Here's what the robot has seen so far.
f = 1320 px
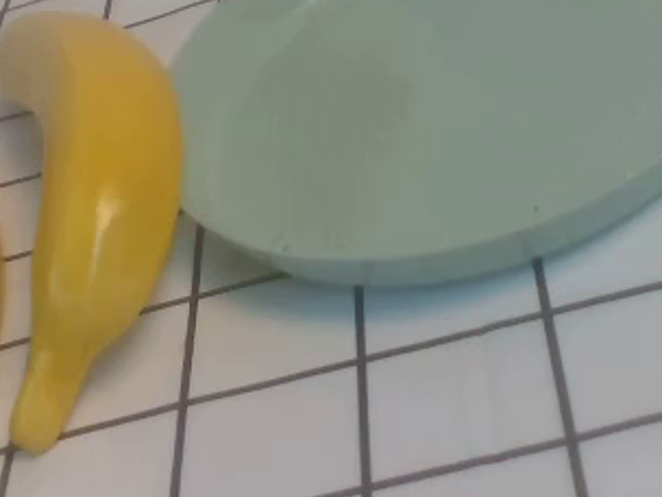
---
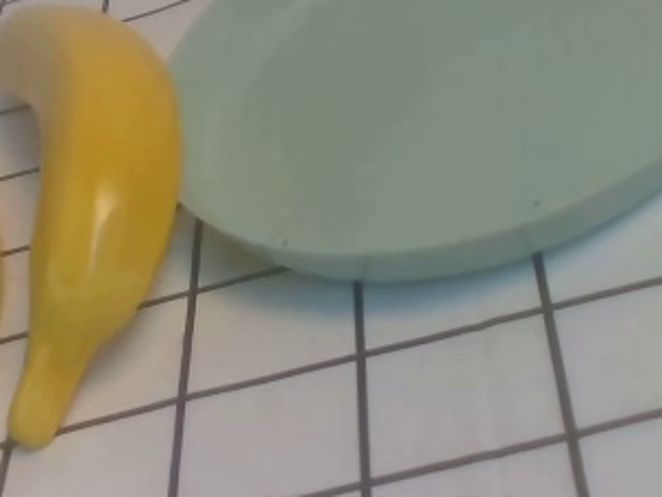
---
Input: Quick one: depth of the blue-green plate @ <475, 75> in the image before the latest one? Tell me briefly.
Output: Close to 16.5 inches.
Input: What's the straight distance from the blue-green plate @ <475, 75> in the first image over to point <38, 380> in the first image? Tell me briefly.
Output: Roughly 6.5 inches in a straight line.
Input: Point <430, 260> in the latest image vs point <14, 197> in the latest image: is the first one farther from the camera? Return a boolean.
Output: false
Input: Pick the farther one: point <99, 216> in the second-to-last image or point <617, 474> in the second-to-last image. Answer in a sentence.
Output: Point <99, 216> in the second-to-last image is the more distant one.
